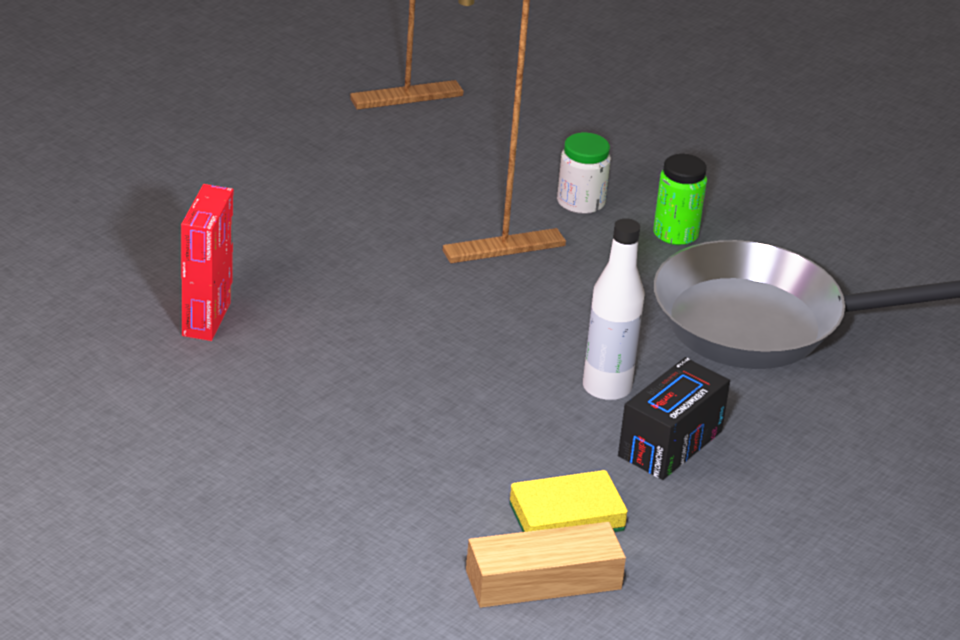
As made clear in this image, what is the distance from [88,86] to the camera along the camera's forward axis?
3.343 meters

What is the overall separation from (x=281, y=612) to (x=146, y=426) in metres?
0.348

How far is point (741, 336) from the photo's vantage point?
2954 millimetres

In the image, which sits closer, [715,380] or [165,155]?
[715,380]

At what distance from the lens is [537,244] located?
3078 millimetres

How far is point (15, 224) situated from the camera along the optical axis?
3.052 metres

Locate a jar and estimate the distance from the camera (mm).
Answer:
[584, 173], 3119 mm

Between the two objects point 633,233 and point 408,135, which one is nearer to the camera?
point 633,233

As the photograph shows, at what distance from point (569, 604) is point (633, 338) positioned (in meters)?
0.391

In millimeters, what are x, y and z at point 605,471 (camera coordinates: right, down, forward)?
(142, 172, 2679)

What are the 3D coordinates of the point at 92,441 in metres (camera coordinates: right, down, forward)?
(-0.444, 0.139, 2.707)

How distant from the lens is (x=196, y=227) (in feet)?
9.133

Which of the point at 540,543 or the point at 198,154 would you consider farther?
the point at 198,154

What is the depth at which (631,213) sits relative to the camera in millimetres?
3173

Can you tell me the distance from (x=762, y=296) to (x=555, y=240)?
279 mm

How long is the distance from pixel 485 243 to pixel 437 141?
0.272 m

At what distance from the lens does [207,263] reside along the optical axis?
2811 mm

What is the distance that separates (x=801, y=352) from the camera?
2895 millimetres
